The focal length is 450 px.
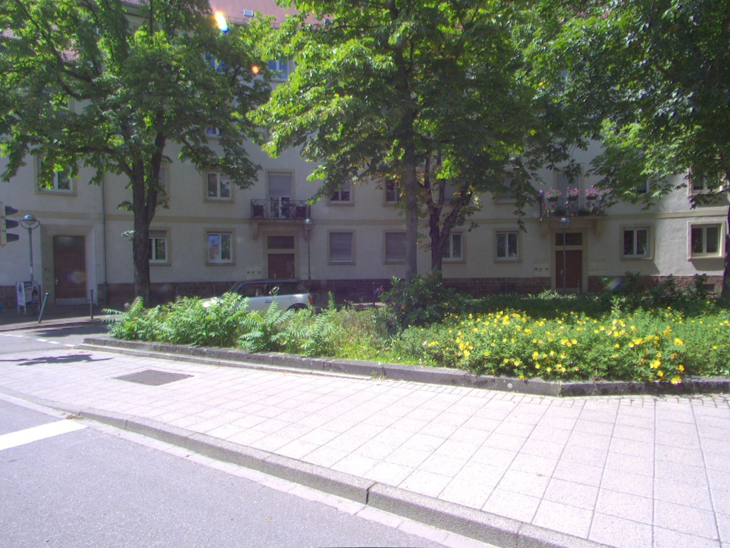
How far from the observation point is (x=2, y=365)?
27.0 feet

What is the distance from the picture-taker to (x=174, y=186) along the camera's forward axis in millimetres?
21848

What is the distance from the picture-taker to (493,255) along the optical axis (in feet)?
79.3

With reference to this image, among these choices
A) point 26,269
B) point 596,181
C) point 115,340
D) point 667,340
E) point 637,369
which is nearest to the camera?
point 637,369

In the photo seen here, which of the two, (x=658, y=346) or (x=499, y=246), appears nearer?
(x=658, y=346)

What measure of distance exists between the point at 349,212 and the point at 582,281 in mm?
12845

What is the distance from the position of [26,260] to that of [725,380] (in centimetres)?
2342

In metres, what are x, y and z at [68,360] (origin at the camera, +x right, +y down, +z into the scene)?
(-5.58, 1.58, 8.45)

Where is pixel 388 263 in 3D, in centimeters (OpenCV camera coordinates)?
(126, -54, 2422)

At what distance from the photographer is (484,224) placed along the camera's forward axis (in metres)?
24.2

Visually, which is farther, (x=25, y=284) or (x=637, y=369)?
(x=25, y=284)

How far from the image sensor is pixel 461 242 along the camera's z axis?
24.4m

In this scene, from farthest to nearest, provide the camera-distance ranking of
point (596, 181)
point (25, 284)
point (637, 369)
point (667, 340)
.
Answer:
point (596, 181)
point (25, 284)
point (667, 340)
point (637, 369)

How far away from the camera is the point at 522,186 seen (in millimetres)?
19632

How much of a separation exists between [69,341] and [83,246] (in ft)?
38.3

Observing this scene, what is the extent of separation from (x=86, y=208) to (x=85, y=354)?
1382cm

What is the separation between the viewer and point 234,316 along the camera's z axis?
8718 mm

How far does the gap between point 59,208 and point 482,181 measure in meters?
19.1

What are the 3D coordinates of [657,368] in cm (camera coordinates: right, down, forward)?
(309, 96, 470)

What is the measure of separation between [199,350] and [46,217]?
16.3 metres

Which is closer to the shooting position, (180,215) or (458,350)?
(458,350)

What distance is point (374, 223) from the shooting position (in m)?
24.2

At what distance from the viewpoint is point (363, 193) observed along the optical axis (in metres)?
24.1
